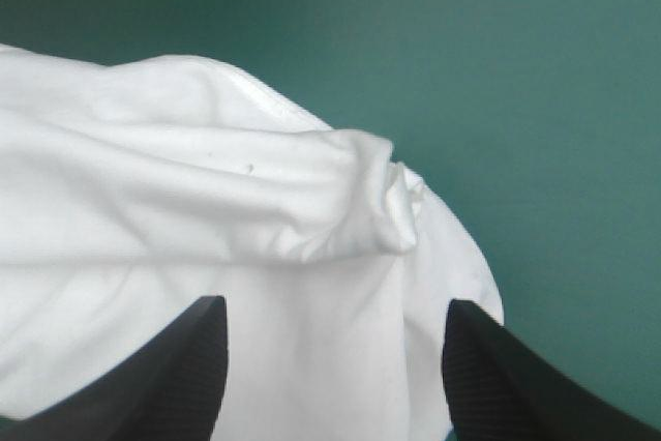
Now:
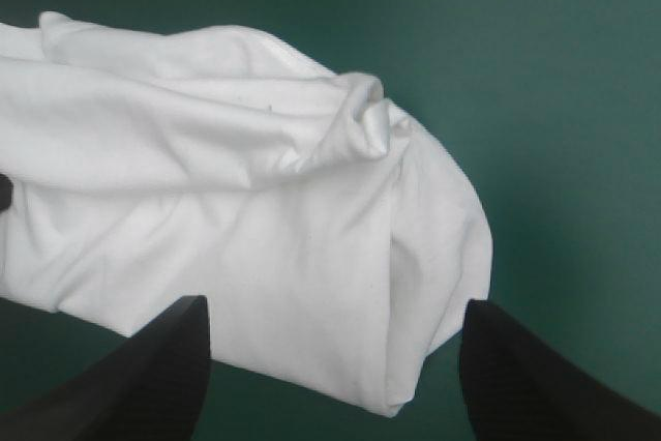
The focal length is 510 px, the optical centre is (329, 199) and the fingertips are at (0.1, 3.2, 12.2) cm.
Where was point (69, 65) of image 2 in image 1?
out of view
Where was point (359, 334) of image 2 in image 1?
[376, 437]
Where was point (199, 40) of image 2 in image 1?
[149, 74]
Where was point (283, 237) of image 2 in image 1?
[275, 322]
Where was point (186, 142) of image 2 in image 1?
[146, 211]
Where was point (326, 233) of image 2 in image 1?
[332, 321]
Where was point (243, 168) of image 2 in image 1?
[222, 242]
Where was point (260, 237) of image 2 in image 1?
[243, 321]
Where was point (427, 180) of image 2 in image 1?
[439, 251]
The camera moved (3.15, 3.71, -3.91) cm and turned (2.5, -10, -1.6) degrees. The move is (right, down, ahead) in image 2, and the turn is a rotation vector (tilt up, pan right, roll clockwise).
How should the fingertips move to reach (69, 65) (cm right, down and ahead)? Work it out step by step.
In image 1: out of view, so can't triangulate
Depth ≈ 26.0 cm
Right of the camera ≈ -13.1 cm
Down from the camera ≈ -6.7 cm
From the fingertips = (right, down, depth) - fingertips = (-13.1, -6.7, 26.0) - (0.1, 3.2, 12.2) = (-13.2, -9.9, 13.8) cm
Between the fingers? no
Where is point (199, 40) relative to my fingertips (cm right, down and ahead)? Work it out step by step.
In image 1: (149, 74)
Lens distortion: small
With the camera's turn undone = (149, 74) rotated by (-2.5, 10, 1.6) degrees = (248, 99)
Shift in y = 99 - 40 = 59 px
Pixels from centre = 99 - 199 = -100 px
Depth = (focal length * move down - pixels from centre * move ahead) / shift = (510 * 3.71 - (-100) * (-3.91)) / 59 = (1892.1 - 391) / 59 = 1501.1 / 59 = 25.4 cm
Right of the camera = (x - centre x) * depth / focal length = (199 - 329) * 25.4 / 510 = -6.5 cm
Down from the camera = (y - centre y) * depth / focal length = (40 - 199) * 25.4 / 510 = -7.9 cm
From the fingertips = (right, down, depth) - fingertips = (-6.5, -7.9, 25.4) - (0.1, 3.2, 12.2) = (-6.6, -11.1, 13.2) cm
Between the fingers? no
